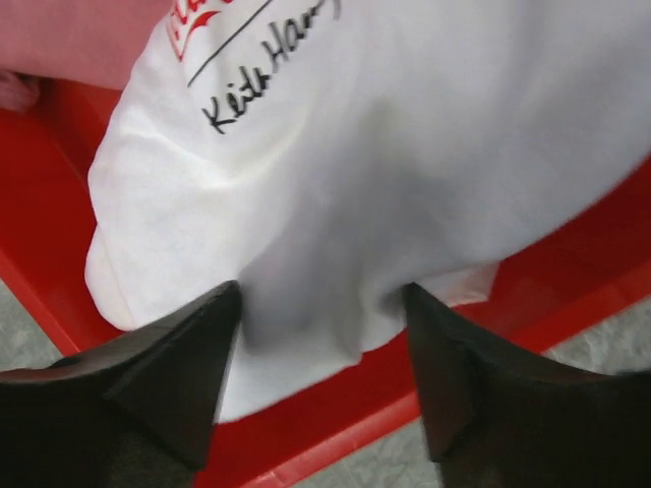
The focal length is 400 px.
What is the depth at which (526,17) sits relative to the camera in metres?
0.108

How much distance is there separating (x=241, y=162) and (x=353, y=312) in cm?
6.7

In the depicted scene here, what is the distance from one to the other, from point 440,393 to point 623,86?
9.9 cm

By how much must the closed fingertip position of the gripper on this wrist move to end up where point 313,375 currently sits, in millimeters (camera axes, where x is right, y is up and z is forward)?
(-2, -32, 2)

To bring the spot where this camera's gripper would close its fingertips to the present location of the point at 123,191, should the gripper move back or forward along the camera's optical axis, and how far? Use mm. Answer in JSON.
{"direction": "forward", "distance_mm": 29}

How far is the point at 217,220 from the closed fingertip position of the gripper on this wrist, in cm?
5.0

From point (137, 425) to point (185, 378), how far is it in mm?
23

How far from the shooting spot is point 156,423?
3.22 inches

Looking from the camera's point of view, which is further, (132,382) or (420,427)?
(420,427)

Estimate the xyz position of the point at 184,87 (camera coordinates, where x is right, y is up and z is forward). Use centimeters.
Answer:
(-5.5, 5.7, 14.8)

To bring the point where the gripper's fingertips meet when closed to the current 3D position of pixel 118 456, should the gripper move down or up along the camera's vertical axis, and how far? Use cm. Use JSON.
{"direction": "down", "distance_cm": 1.9}

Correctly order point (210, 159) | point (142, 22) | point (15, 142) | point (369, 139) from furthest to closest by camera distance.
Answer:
1. point (15, 142)
2. point (142, 22)
3. point (210, 159)
4. point (369, 139)

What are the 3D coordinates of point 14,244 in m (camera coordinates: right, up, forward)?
(-0.164, -0.001, 0.203)

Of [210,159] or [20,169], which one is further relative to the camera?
[20,169]

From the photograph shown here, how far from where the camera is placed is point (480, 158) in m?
0.117

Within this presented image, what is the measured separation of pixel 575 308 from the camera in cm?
15.4

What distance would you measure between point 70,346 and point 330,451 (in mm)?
140

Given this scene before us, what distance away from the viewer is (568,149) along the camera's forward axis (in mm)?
115

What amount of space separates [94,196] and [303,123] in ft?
0.416

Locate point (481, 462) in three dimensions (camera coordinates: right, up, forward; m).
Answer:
(0.027, -0.040, 0.073)

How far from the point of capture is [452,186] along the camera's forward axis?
0.395 ft

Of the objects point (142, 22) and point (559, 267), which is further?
point (142, 22)

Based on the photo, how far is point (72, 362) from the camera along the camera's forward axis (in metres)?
0.075

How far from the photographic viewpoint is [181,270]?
0.539 feet

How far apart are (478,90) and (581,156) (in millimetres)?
36

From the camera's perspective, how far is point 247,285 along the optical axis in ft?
0.478

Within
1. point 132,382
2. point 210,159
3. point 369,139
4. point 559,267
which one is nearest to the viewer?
point 132,382
